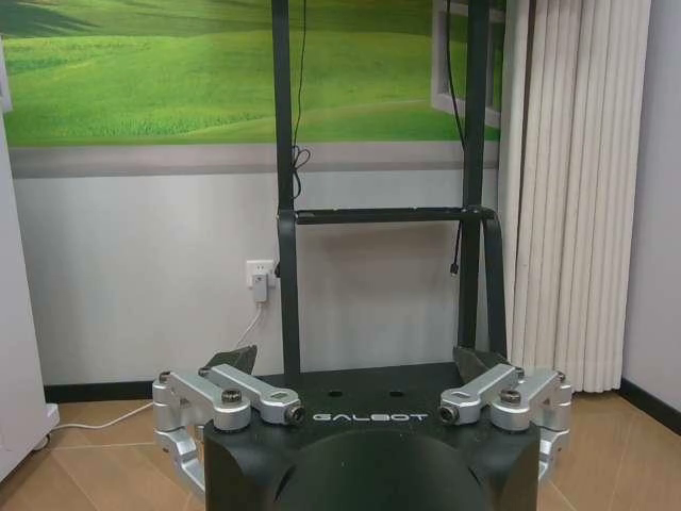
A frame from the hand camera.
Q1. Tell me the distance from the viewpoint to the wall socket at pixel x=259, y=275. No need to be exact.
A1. 125 centimeters, roughly.

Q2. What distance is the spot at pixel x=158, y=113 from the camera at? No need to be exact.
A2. It's about 116 centimeters away.

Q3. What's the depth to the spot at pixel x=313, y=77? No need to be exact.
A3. 118 centimeters, roughly.

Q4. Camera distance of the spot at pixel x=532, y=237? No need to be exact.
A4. Around 116 centimeters.

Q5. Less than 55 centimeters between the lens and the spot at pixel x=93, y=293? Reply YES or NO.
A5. NO

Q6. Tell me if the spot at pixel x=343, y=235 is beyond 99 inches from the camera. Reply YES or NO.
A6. NO

